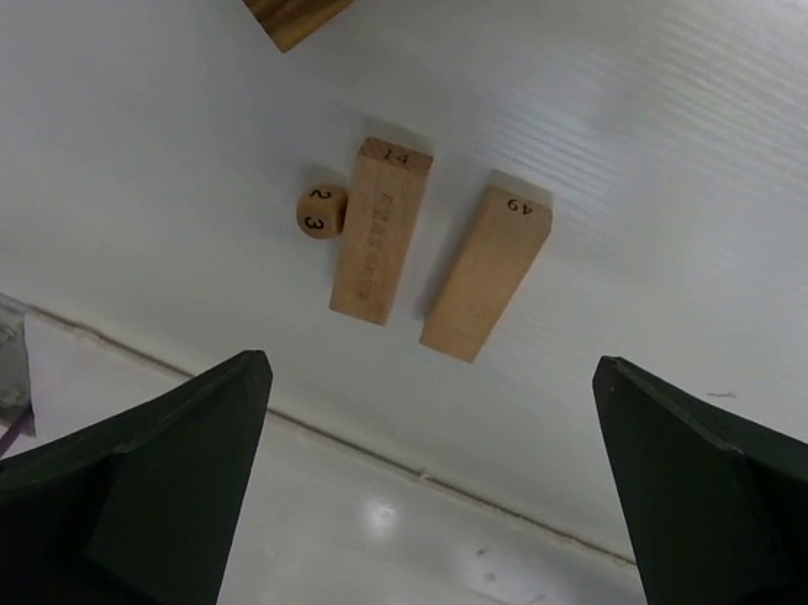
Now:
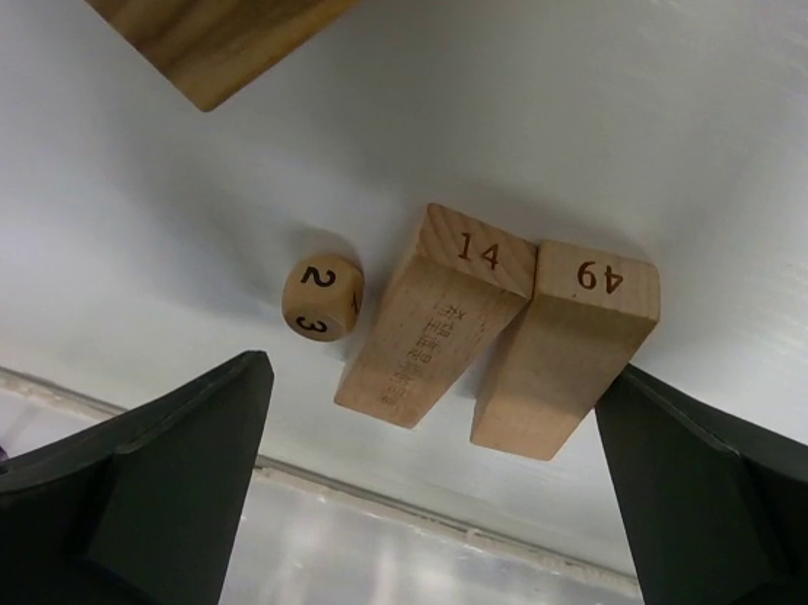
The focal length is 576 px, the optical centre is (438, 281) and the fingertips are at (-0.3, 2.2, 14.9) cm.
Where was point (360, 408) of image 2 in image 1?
[347, 310]
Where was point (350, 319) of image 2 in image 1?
[339, 224]
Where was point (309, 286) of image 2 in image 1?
[314, 198]
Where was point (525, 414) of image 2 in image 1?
[461, 313]
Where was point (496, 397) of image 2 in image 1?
[443, 298]
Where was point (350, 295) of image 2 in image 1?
[339, 206]
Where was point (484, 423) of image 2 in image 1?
[432, 323]
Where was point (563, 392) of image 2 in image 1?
[489, 290]
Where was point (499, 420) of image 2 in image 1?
[442, 320]
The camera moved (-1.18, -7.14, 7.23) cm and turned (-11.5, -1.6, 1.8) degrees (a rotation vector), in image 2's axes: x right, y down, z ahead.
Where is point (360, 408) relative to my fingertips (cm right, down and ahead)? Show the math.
Same point in image 1: (347, 310)
Lens distortion: small
Corrected for the turn = (347, 310) rotated by (11.5, 1.6, -1.8) degrees = (362, 196)
Parallax in y = 196 - 408 = -212 px
Pixels from centre = 196 - 281 = -85 px
Depth = (focal length * move down - pixels from centre * move ahead) / parallax = (576 * (-7.14) - (-85) * 7.23) / (-212) = (-4112.64 - (-614.55)) / (-212) = -3498.09 / (-212) = 16.5 cm
Right of the camera = (x - centre x) * depth / focal length = (360 - 438) * 16.5 / 576 = -2.2 cm
Down from the camera = (y - centre y) * depth / focal length = (408 - 281) * 16.5 / 576 = 3.6 cm
Offset = (right, down, depth) - fingertips = (-2.2, 3.6, 16.5) - (-0.3, 2.2, 14.9) = (-1.9, 1.4, 1.6) cm
Would the fingertips close on that exact spot? no
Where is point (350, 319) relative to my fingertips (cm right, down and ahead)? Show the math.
Same point in image 1: (339, 224)
Lens distortion: small
Corrected for the turn = (339, 224) rotated by (11.5, 1.6, -1.8) degrees = (348, 107)
Parallax in y = 107 - 319 = -212 px
Pixels from centre = 107 - 281 = -174 px
Depth = (focal length * move down - pixels from centre * move ahead) / parallax = (576 * (-7.14) - (-174) * 7.23) / (-212) = (-4112.64 - (-1258.02)) / (-212) = -2854.62 / (-212) = 13.5 cm
Right of the camera = (x - centre x) * depth / focal length = (350 - 438) * 13.5 / 576 = -2.1 cm
Down from the camera = (y - centre y) * depth / focal length = (319 - 281) * 13.5 / 576 = 0.9 cm
Offset = (right, down, depth) - fingertips = (-2.1, 0.9, 13.5) - (-0.3, 2.2, 14.9) = (-1.8, -1.3, -1.4) cm
Would the fingertips close on that exact spot? no
